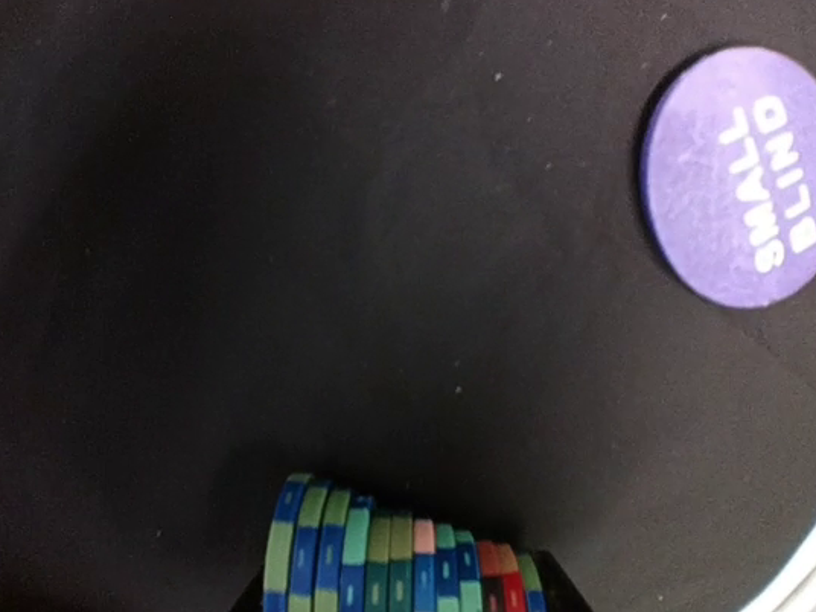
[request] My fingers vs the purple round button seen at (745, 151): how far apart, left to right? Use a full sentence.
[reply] Measured left/right from the fingertips, the purple round button seen at (745, 151) sits 5.9 cm right.
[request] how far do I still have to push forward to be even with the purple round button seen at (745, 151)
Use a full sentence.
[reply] The fingertips would draw even with the purple round button seen at (745, 151) after a forward move of 1.8 cm.
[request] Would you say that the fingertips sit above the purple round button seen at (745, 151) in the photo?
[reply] No.
